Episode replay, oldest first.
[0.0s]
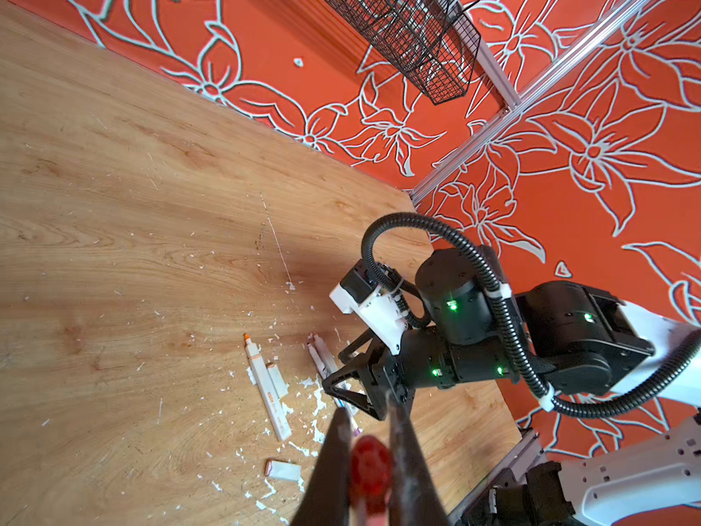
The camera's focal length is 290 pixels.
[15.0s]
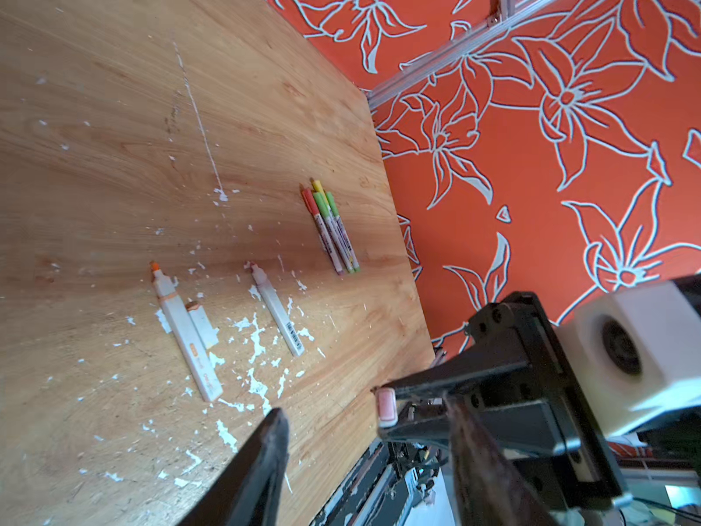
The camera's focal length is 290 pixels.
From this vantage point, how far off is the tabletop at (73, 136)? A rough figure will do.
From the lens, the tabletop at (73, 136) is about 23cm away.
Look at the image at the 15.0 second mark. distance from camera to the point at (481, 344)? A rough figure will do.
Measured from the camera, the point at (481, 344) is 16cm away.
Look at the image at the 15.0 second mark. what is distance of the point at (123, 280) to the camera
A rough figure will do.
Relative to the camera, the point at (123, 280) sits at a depth of 24cm.
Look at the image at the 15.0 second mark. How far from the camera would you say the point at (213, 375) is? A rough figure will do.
The point at (213, 375) has a depth from the camera of 27cm.
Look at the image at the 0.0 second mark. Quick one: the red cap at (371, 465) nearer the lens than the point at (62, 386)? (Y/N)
Y
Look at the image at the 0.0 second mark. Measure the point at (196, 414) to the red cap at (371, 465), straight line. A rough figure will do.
Between the point at (196, 414) and the red cap at (371, 465), the distance is 29cm.
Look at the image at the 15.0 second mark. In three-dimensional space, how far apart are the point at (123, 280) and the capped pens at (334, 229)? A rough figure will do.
The straight-line distance between the point at (123, 280) and the capped pens at (334, 229) is 30cm.
